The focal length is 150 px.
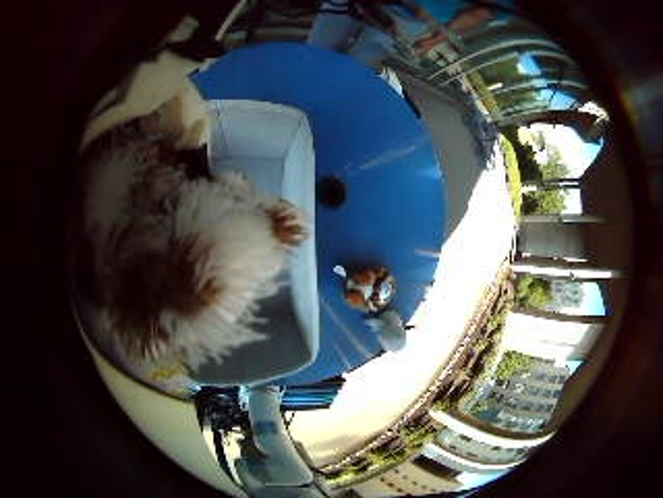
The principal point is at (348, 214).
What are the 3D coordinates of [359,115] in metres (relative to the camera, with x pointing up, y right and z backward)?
(0.331, 0.035, -0.381)

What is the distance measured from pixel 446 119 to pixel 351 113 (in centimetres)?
310.8

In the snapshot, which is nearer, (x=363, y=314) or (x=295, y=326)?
(x=295, y=326)

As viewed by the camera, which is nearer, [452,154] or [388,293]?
[388,293]

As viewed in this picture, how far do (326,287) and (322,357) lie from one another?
215 mm

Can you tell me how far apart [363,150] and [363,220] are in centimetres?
19.2

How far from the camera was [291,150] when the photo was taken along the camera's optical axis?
0.220m

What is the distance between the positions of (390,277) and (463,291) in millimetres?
3223

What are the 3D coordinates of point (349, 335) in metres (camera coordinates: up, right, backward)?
(-0.292, 0.005, -0.387)

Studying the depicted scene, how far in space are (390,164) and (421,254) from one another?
0.327 meters

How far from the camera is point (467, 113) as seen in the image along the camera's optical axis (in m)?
2.979

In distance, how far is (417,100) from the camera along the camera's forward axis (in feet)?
5.546

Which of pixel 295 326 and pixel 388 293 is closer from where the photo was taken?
pixel 295 326

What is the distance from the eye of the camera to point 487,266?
3.532 m

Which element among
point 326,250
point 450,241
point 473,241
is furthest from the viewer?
point 473,241

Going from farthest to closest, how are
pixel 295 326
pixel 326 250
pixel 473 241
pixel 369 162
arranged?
pixel 473 241 → pixel 369 162 → pixel 326 250 → pixel 295 326

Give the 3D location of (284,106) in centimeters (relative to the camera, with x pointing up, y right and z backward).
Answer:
(15.0, -7.6, -14.9)

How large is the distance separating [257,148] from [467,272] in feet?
11.725

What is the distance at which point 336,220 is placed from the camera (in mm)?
360

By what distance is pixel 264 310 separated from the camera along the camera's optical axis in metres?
0.265

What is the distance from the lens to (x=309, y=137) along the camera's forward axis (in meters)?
0.162

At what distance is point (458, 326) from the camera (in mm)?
2625

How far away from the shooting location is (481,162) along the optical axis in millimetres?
3284
